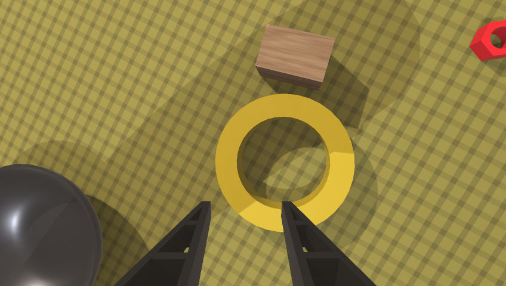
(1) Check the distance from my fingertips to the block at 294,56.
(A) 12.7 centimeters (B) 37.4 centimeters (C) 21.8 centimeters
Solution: A
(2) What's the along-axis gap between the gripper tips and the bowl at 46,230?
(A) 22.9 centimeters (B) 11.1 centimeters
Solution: B
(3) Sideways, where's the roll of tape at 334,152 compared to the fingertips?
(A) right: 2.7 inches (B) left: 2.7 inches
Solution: A
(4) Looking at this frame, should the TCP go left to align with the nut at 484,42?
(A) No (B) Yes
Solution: A
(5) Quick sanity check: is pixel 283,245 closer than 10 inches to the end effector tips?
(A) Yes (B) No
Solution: A
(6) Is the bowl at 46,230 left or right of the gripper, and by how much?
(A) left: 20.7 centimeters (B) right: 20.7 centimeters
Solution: A
